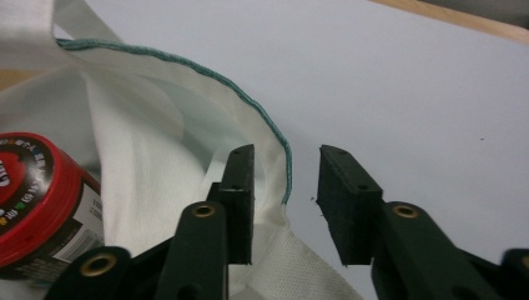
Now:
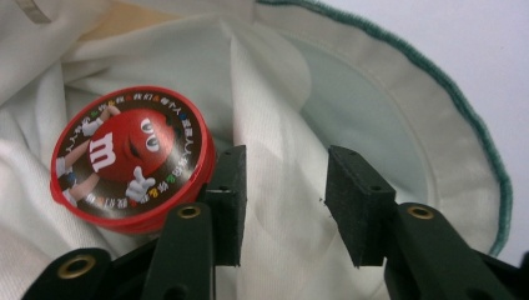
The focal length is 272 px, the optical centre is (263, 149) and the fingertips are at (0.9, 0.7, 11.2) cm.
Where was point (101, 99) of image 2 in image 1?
out of view
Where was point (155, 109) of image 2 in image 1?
[8, 150]
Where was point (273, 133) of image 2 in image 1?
[149, 158]
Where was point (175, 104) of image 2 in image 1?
[29, 143]
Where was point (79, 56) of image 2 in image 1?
out of view
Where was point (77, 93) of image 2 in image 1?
out of view
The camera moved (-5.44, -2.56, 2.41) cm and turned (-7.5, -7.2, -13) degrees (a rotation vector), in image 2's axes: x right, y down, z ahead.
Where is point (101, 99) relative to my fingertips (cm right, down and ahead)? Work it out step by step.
Match in image 1: out of view, so can't triangulate
Estimated depth ≈ 12.3 cm
Right of the camera = (x − centre x) × depth / focal length = (101 − 263) × 12.3 / 272 = -7.3 cm
Down from the camera = (y − centre y) × depth / focal length = (99 − 149) × 12.3 / 272 = -2.3 cm
Offset = (right, down, depth) − fingertips = (-7.3, -2.3, 12.3) − (0.9, 0.7, 11.2) = (-8.2, -3.0, 1.1) cm
Would closing now pinch that exact spot? no
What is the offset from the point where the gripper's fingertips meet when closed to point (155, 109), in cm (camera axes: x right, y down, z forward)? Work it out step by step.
Match in image 1: (8, 150)
Lens distortion: small
Corrected for the turn = (8, 150) rotated by (7.5, 7.2, 13) degrees = (71, 67)
Disparity in x = 71 − 155 = -84 px
Pixels from centre = 71 − 263 = -192 px
Depth = (focal length × move right − pixels from centre × move ahead) / disparity = (272 × (-5.44) − (-192) × 2.41) / (-84) = (-1479.68 − (-462.72)) / (-84) = -1016.96 / (-84) = 12.1 cm
Right of the camera = (x − centre x) × depth / focal length = (155 − 263) × 12.1 / 272 = -4.8 cm
Down from the camera = (y − centre y) × depth / focal length = (109 − 149) × 12.1 / 272 = -1.8 cm
Offset = (right, down, depth) − fingertips = (-4.8, -1.8, 12.1) − (0.9, 0.7, 11.2) = (-5.7, -2.5, 0.9) cm
Would closing now pinch that exact spot? no
